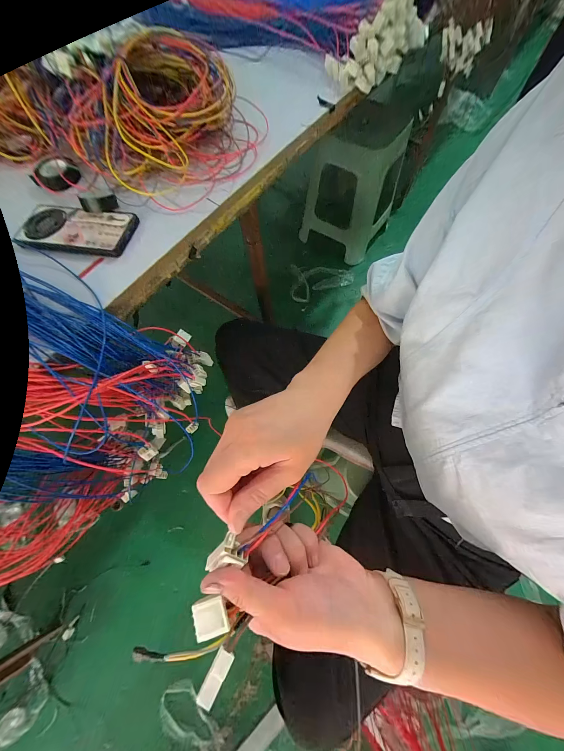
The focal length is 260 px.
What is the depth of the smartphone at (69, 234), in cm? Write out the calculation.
Edge pixels: (20, 227), (133, 235)
Actual span across the line of sight ~ 16.0 cm
Span in the image = sqrt((133 - 20)**2 + (235 - 227)**2) = 113 px
Distance = focal length * actual span / span in the image = 260 * 16.0 / 113 = 36.8 cm
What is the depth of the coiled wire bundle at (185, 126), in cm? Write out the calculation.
Edge pixels: (128, 40), (235, 178)
Actual span across the line of sight ~ 28.1 cm
Span in the image = sqrt((235 - 128)**2 + (178 - 40)**2) = 175 px
Distance = focal length * actual span / span in the image = 260 * 28.1 / 175 = 41.7 cm
